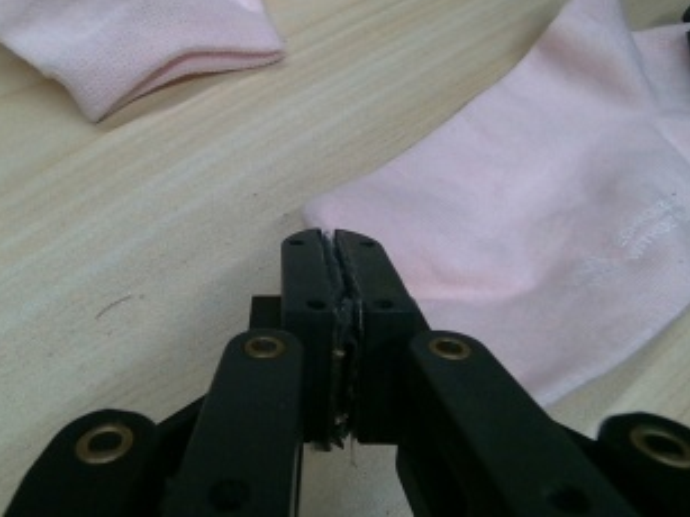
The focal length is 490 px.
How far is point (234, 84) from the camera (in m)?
0.147
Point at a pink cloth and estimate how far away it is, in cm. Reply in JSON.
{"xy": [558, 219], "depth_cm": 11.9}
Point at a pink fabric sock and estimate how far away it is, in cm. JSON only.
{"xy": [115, 34], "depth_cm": 13.0}
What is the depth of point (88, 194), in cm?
12.8
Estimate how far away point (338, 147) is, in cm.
14.1
